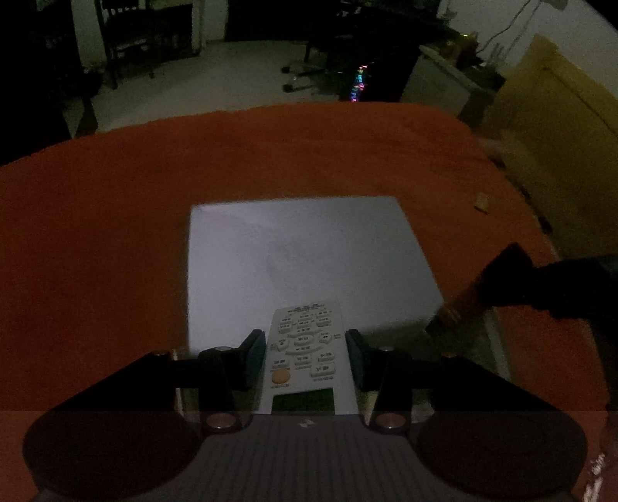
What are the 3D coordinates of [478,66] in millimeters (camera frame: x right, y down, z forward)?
(717, -842, 798)

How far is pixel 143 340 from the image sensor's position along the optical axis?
341mm

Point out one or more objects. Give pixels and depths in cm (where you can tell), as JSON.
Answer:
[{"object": "white sheet", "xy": [301, 255], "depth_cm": 41.2}, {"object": "yellow-brown cardboard box", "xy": [560, 135]}, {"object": "white remote control", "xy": [307, 347]}, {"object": "orange tablecloth", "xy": [116, 231], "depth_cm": 41.4}, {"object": "small tan block", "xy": [483, 201], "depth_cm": 60.2}]

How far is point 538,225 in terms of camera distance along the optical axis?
2.069 feet

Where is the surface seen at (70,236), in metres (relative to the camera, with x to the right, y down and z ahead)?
(-0.426, -0.060, 0.392)

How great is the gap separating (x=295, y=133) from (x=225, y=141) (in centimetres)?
16.1

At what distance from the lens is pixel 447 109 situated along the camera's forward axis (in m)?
0.900

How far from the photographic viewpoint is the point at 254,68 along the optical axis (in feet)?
5.918

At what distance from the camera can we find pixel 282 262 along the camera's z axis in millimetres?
403

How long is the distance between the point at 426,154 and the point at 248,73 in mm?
1750

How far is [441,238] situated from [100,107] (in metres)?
2.225

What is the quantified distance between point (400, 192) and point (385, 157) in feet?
0.373

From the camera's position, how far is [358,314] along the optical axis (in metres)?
0.377

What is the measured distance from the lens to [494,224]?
0.579m

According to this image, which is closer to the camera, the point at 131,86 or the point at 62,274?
the point at 62,274

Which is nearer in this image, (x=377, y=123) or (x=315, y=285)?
(x=315, y=285)

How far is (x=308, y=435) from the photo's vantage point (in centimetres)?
5.4

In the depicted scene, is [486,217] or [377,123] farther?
[377,123]
